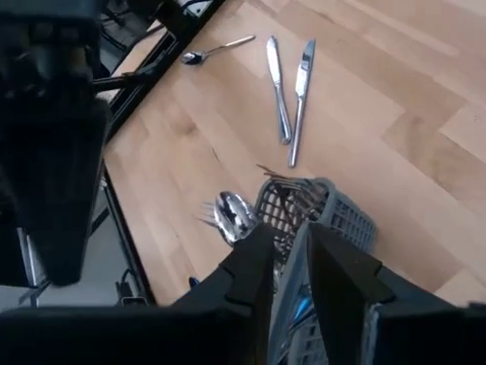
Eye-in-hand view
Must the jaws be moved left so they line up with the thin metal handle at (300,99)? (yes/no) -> No.
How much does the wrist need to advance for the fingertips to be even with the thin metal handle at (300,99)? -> 418 millimeters.
